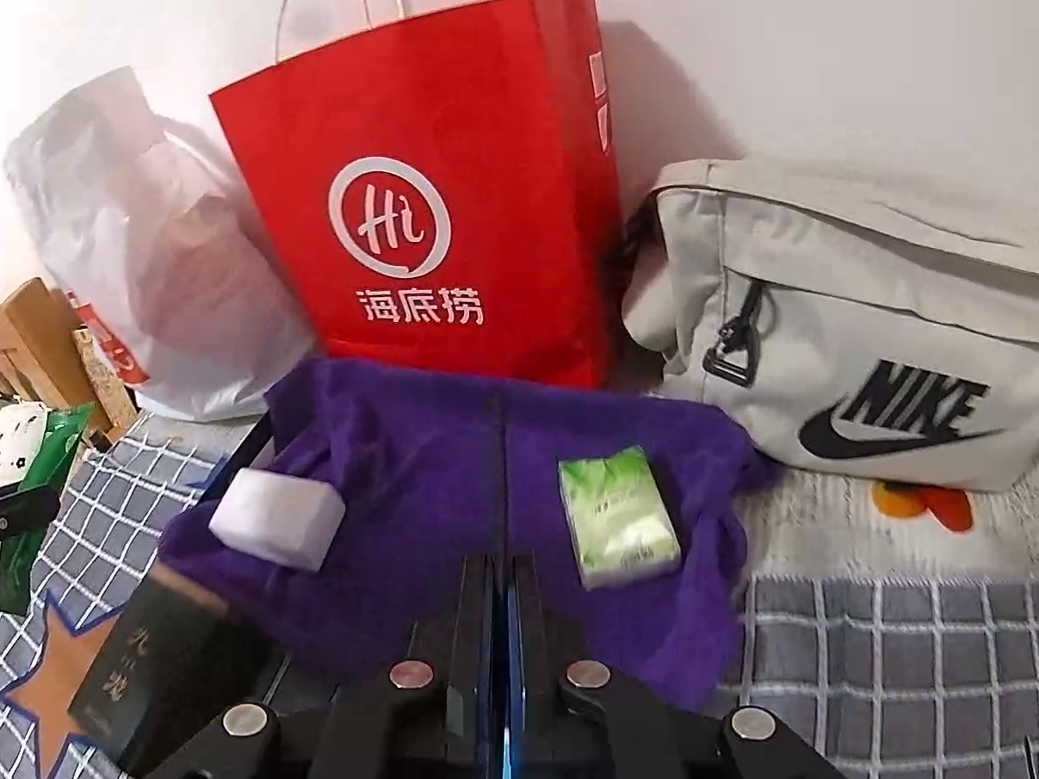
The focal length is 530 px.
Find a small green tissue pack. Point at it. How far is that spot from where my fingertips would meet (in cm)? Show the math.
Where the fingertips would meet: at (504, 580), depth ≈ 12.9 cm
Small green tissue pack: at (619, 522), depth ≈ 27.1 cm
Forward = object depth - fingertip depth = 27.1 - 12.9 = 14.2 cm
Right of the fingertips ≈ 6.2 cm
Down from the fingertips ≈ 1.0 cm
Straight-line distance = sqrt(forward^2 + right^2 + down^2) = sqrt(14.2^2 + 6.2^2 + 1.0^2) = 15.5 cm
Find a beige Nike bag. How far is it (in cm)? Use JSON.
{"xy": [873, 328], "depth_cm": 22.4}
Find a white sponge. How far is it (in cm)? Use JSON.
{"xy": [280, 518], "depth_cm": 30.3}
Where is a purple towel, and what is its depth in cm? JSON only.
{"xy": [404, 444], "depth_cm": 37.5}
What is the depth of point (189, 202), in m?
0.343
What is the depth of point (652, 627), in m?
0.250
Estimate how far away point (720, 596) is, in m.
0.231
